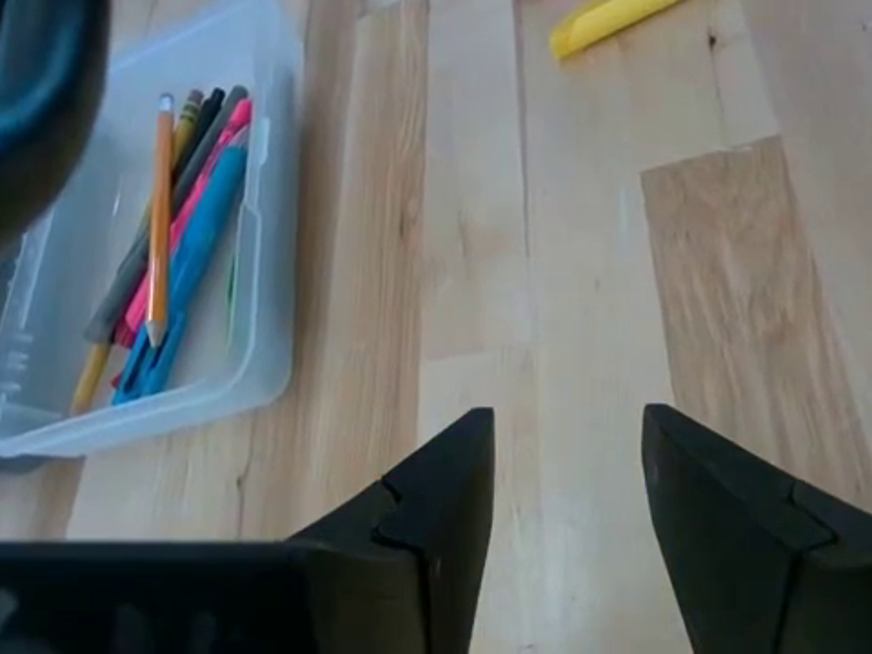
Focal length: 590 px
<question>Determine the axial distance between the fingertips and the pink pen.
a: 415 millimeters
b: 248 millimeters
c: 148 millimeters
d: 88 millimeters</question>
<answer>c: 148 millimeters</answer>
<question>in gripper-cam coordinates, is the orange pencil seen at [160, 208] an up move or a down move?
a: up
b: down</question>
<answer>a: up</answer>
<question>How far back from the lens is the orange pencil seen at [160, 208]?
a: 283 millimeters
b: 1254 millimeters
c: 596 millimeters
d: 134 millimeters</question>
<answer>a: 283 millimeters</answer>
